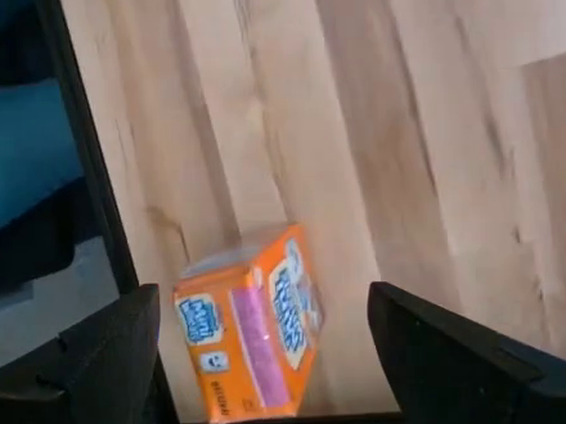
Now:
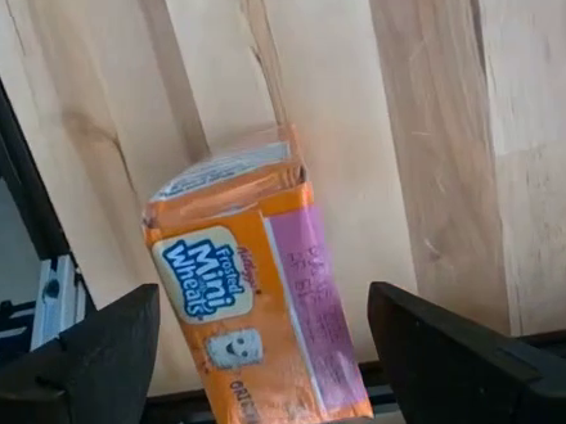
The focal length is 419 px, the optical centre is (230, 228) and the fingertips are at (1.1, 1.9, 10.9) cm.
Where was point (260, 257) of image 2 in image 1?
[225, 310]
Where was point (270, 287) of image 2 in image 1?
[231, 327]
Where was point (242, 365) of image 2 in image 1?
[217, 372]
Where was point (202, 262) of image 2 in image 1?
[198, 311]
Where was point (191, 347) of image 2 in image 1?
[191, 359]
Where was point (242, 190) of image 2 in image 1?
[220, 274]
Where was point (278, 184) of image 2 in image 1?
[238, 272]
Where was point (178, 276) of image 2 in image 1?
[185, 318]
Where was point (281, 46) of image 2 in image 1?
[290, 171]
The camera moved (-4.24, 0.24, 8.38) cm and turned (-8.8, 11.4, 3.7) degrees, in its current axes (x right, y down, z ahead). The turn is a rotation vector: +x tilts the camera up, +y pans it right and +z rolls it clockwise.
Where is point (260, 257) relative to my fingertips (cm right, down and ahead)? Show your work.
Same point in image 1: (225, 310)
Lens distortion: small
With the camera's turn undone = (225, 310) rotated by (8.8, -11.4, -3.7) degrees = (144, 248)
Shift in x = 144 - 260 = -116 px
Pixels from centre = 144 - 230 = -86 px
Depth = (focal length * move right - pixels from centre * move ahead) / shift = (419 * (-4.24) - (-86) * 8.38) / (-116) = (-1776.56 - (-720.68)) / (-116) = -1055.88 / (-116) = 9.1 cm
Right of the camera = (x - centre x) * depth / focal length = (260 - 230) * 9.1 / 419 = 0.7 cm
Down from the camera = (y - centre y) * depth / focal length = (257 - 228) * 9.1 / 419 = 0.6 cm
Offset = (right, down, depth) - fingertips = (0.7, 0.6, 9.1) - (1.1, 1.9, 10.9) = (-0.4, -1.3, -1.8) cm
Would the fingertips close on that exact spot? maybe
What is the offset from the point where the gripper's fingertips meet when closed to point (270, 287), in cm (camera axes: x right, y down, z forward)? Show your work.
Same point in image 1: (231, 327)
Lens distortion: small
With the camera's turn undone = (231, 327) rotated by (8.8, -11.4, -3.7) degrees = (152, 264)
Shift in x = 152 - 270 = -118 px
Pixels from centre = 152 - 230 = -78 px
Depth = (focal length * move right - pixels from centre * move ahead) / shift = (419 * (-4.24) - (-78) * 8.38) / (-118) = (-1776.56 - (-653.64)) / (-118) = -1122.92 / (-118) = 9.5 cm
Right of the camera = (x - centre x) * depth / focal length = (270 - 230) * 9.5 / 419 = 0.9 cm
Down from the camera = (y - centre y) * depth / focal length = (287 - 228) * 9.5 / 419 = 1.3 cm
Offset = (right, down, depth) - fingertips = (0.9, 1.3, 9.5) - (1.1, 1.9, 10.9) = (-0.2, -0.6, -1.4) cm
Would the fingertips close on that exact spot? yes
